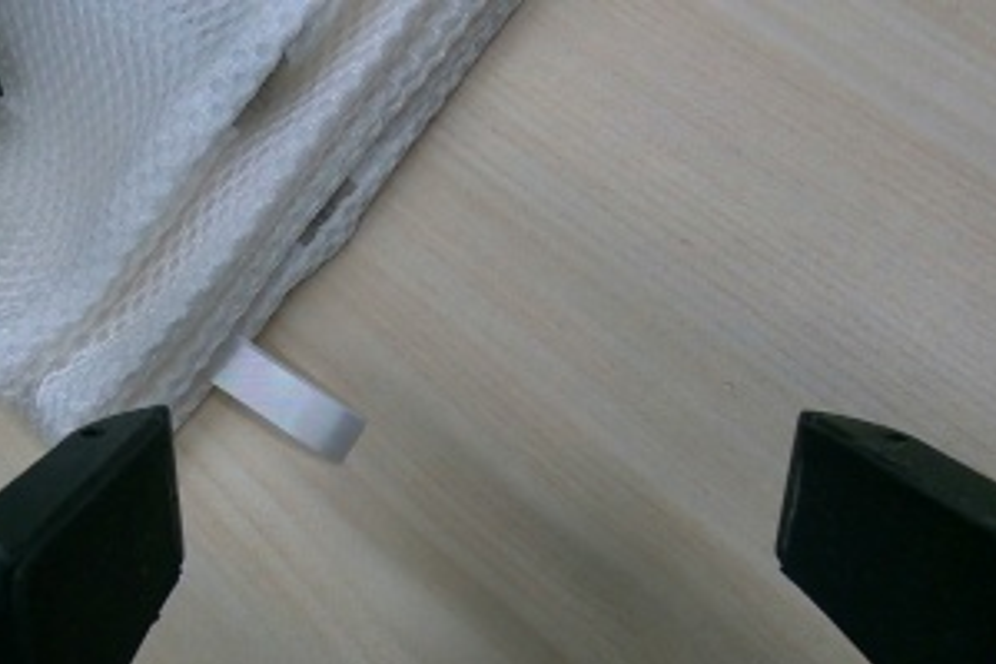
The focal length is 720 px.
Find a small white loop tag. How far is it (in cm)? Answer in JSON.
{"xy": [283, 400], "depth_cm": 14.4}
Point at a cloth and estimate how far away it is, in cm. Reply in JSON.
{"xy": [107, 207], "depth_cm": 15.2}
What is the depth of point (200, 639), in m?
0.15
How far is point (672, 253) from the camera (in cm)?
13.7
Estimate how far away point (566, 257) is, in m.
0.14
